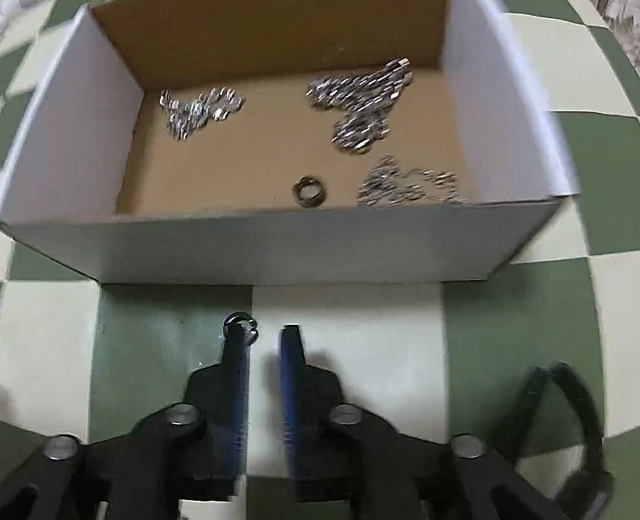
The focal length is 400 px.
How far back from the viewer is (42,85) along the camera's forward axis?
0.120 meters

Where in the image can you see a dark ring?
[308, 190]

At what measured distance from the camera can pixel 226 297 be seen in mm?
161

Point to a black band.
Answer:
[567, 436]

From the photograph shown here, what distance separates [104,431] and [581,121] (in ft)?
0.931

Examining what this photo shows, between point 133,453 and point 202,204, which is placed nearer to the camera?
point 133,453

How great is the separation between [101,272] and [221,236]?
0.076 metres

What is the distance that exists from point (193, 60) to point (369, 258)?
0.466 feet

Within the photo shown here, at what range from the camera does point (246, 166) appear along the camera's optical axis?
17.9cm

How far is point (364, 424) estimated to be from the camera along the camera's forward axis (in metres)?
0.075

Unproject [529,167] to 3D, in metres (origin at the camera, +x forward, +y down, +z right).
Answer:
(0.103, -0.026, 0.063)

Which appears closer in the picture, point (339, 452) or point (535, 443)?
point (339, 452)

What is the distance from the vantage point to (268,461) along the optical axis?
0.455ft

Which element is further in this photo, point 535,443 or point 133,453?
point 535,443

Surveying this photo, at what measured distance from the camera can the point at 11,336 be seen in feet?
0.535

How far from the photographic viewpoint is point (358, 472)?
6.5 centimetres

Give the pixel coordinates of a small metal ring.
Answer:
(242, 323)

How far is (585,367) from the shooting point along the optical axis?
137 millimetres

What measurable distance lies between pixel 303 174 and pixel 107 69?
0.114 meters

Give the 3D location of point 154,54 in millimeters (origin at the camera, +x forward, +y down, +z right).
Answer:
(174, -108, -84)
